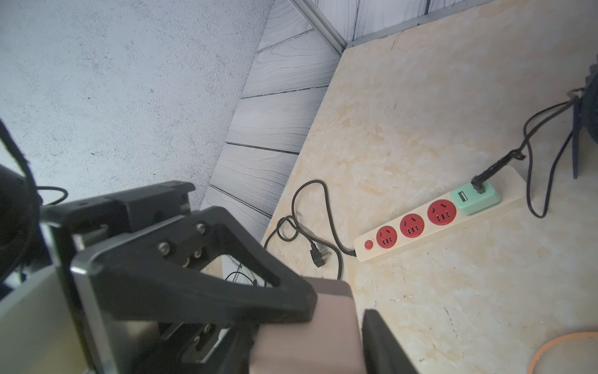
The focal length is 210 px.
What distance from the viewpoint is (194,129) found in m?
0.62

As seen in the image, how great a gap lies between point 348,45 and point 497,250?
0.65 m

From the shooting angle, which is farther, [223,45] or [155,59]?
[223,45]

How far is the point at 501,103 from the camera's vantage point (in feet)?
1.03

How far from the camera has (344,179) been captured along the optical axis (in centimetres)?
51.0

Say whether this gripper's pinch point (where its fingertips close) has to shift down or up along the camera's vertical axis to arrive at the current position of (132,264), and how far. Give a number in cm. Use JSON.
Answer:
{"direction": "up", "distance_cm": 3.0}

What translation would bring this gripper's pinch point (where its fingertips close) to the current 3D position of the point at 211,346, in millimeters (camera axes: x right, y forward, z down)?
(-46, 15, 21)

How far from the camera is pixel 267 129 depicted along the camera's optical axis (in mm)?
668

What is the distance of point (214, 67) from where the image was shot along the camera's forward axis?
606mm

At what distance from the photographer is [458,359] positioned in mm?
274

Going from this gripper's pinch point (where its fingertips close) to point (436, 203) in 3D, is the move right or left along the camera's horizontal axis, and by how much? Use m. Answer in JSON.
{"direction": "right", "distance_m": 0.213}

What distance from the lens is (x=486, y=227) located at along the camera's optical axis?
288mm

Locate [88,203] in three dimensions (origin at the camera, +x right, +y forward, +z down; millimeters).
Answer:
(-85, 86, 1)

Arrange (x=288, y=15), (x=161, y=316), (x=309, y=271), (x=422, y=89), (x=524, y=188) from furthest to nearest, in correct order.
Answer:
(x=288, y=15) → (x=309, y=271) → (x=422, y=89) → (x=524, y=188) → (x=161, y=316)

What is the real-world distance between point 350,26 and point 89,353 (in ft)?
2.67

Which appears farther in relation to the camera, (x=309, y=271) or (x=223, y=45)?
(x=223, y=45)

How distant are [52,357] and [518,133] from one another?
47.3 centimetres

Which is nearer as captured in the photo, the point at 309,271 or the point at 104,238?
the point at 104,238

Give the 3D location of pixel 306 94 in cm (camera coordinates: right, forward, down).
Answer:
(3.3, 68.3, -32.0)

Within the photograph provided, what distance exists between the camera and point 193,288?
0.07 meters

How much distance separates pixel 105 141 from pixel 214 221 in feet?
2.05

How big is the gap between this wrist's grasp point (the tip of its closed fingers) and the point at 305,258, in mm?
457

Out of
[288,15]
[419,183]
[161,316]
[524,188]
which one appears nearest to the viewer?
[161,316]

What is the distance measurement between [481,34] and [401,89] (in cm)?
13.8

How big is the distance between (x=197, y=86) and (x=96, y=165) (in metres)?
0.32

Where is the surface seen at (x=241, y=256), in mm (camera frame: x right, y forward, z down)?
(-27, 104, 27)

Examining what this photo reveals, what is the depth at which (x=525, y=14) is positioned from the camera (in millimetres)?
319
